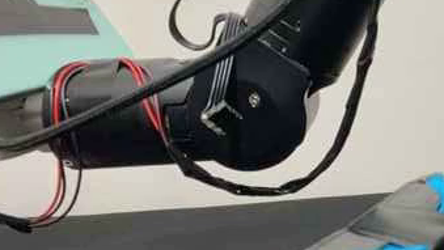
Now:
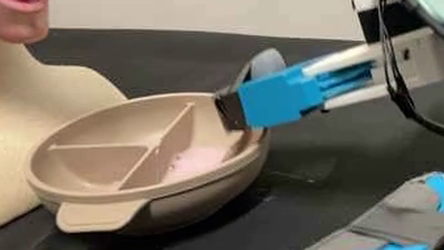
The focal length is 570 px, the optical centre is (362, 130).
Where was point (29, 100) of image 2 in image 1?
out of view
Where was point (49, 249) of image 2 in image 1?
out of view
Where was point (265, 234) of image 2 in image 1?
out of view
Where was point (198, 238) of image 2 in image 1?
out of view
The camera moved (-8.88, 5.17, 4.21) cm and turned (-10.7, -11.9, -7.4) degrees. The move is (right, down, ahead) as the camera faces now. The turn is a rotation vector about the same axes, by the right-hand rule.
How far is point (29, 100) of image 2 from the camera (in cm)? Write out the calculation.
Same point in image 1: out of view, so can't triangulate
Depth by eye ≈ 48.1 cm
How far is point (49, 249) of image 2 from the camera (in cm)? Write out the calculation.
Same point in image 1: out of view, so can't triangulate
Depth by eye ≈ 40.8 cm
